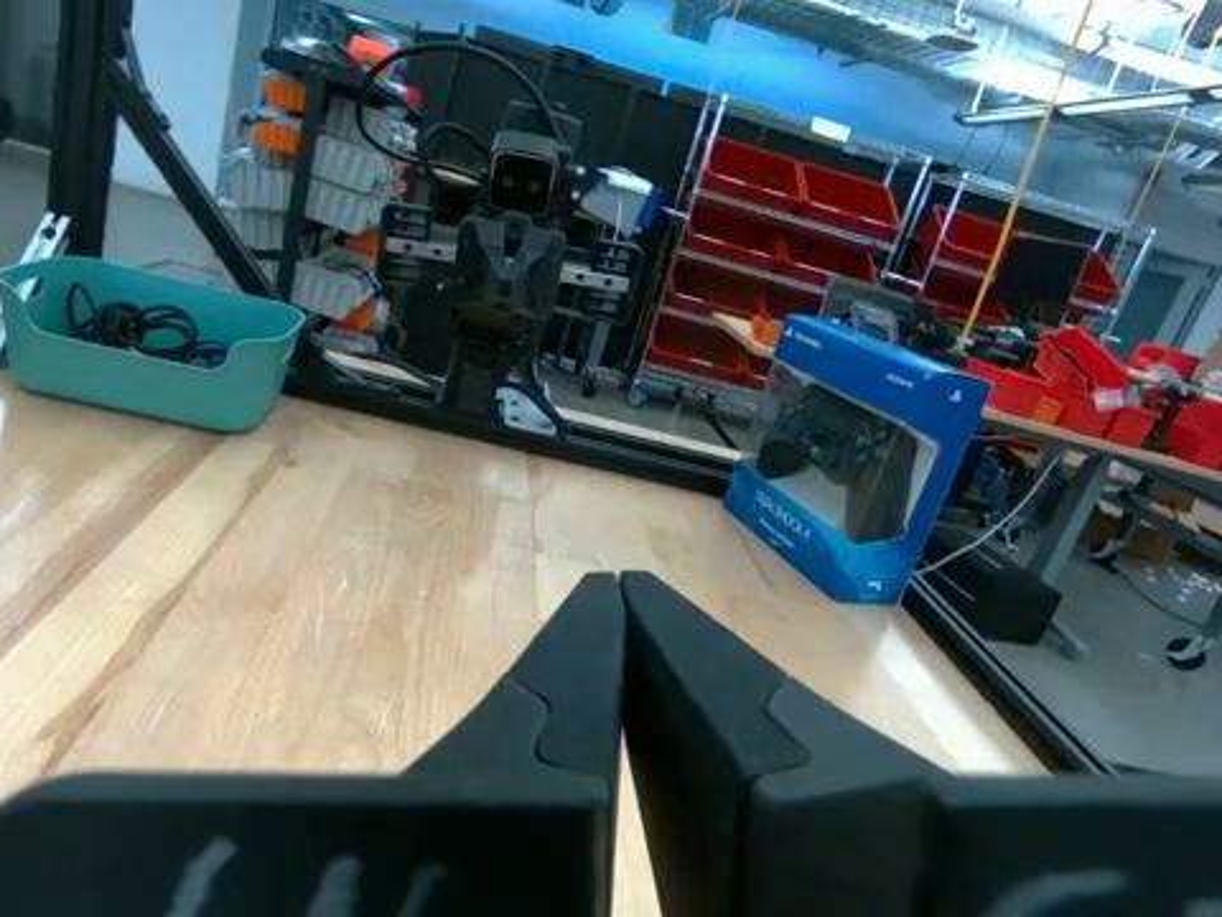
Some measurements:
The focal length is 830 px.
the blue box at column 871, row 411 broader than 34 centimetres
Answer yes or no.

No

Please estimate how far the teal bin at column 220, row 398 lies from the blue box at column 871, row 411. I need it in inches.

~18.2 inches

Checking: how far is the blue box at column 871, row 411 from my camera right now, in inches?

~23.1 inches

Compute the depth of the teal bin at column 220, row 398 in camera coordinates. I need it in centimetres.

~58.0 centimetres

